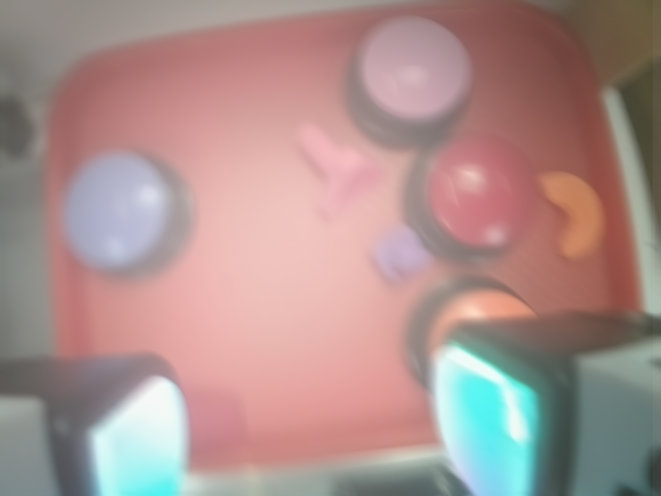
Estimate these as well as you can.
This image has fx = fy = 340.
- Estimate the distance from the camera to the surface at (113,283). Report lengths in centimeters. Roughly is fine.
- Approximately 23 centimeters
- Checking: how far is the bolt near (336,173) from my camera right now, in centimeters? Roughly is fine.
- Approximately 20 centimeters
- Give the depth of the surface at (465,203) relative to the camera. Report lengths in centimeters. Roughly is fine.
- Approximately 21 centimeters
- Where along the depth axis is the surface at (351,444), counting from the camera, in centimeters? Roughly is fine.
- Approximately 22 centimeters
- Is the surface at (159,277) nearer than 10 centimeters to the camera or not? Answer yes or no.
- No
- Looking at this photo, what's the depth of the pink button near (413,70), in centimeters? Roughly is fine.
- Approximately 21 centimeters
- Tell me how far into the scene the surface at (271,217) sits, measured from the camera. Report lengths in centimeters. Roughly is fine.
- Approximately 24 centimeters
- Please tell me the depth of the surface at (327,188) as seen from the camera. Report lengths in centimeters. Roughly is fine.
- Approximately 21 centimeters
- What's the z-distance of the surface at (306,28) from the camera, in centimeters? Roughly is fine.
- Approximately 24 centimeters
